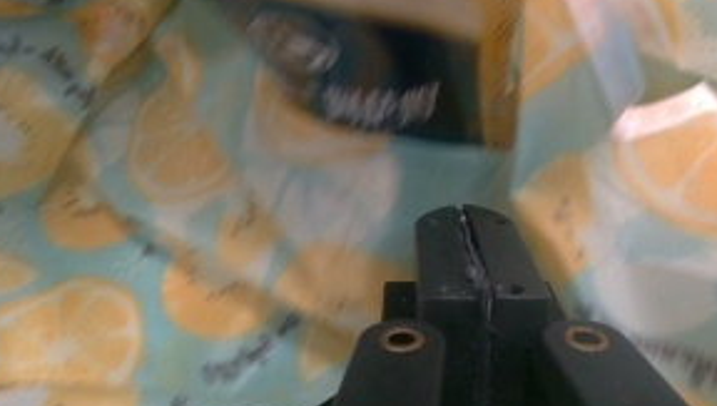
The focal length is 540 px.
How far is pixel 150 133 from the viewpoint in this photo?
0.170 meters

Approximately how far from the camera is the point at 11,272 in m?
0.181

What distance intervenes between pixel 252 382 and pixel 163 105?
0.285 ft

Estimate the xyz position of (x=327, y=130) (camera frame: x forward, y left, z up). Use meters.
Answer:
(0.109, 0.006, 0.014)

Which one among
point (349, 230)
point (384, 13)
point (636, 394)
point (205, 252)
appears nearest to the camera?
point (636, 394)

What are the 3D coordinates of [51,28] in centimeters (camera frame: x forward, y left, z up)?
(17.1, 9.0, 5.1)

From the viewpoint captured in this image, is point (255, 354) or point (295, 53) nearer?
point (295, 53)

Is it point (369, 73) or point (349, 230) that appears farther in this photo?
point (349, 230)

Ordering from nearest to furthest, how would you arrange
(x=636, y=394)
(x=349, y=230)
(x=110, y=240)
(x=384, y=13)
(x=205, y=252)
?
(x=636, y=394) < (x=384, y=13) < (x=349, y=230) < (x=205, y=252) < (x=110, y=240)

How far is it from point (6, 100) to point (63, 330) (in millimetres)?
69

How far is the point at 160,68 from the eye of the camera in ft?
0.567

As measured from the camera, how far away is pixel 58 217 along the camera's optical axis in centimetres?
19.2

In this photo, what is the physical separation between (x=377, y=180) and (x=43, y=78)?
0.117 meters

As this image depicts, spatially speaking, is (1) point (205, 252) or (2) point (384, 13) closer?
(2) point (384, 13)

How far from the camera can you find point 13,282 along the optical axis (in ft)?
0.588

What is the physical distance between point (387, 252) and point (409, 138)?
0.025 meters

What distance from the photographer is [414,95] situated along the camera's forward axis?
0.094 meters

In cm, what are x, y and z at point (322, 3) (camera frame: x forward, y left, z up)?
(7.6, 0.5, 2.7)

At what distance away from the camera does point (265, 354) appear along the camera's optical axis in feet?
0.527

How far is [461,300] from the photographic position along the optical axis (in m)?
0.077

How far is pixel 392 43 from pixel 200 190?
88 mm

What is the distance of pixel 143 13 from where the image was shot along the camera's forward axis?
0.169m

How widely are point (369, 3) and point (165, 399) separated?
0.430 ft
